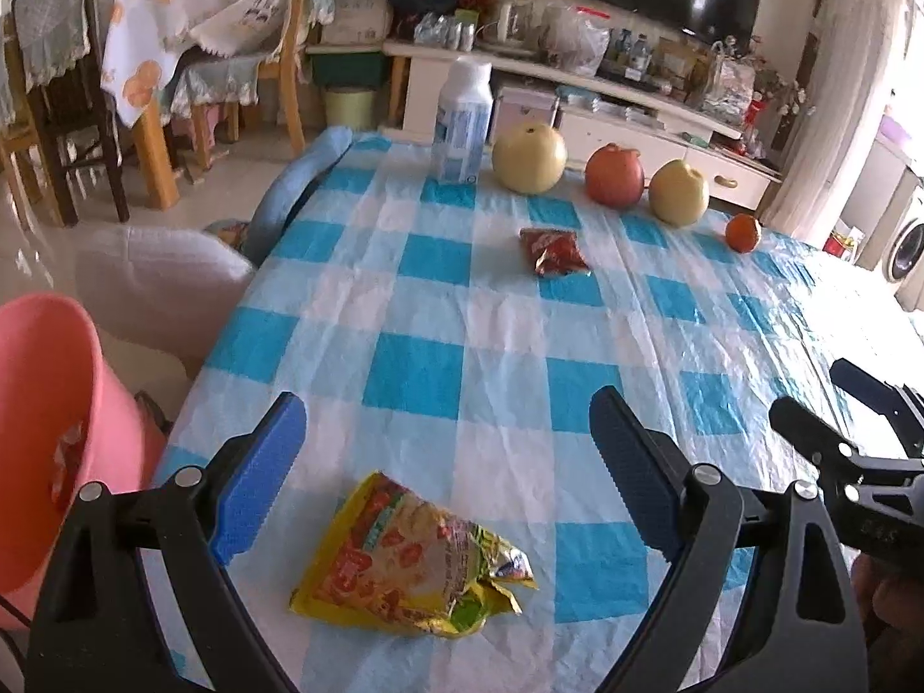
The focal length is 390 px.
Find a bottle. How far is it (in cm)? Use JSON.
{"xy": [464, 97], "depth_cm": 34.7}
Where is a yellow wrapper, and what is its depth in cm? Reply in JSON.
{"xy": [397, 564], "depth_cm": 13.2}
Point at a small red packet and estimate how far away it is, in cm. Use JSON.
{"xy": [553, 253], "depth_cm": 30.2}
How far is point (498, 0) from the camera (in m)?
1.116
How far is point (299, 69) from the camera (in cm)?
119.1
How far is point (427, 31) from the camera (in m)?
1.100
